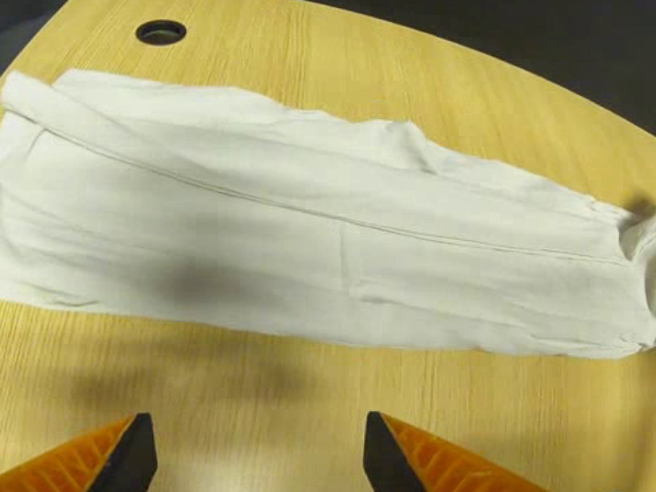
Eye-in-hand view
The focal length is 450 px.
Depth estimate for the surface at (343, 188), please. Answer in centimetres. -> About 29.4 centimetres.
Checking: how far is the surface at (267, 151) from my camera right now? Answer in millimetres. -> About 284 millimetres.
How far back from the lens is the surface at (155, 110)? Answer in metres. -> About 0.280 metres.
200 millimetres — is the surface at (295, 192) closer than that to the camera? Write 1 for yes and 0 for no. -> 0
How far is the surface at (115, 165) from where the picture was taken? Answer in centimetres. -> About 25.8 centimetres.
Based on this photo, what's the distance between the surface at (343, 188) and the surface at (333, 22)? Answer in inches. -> About 9.5 inches.
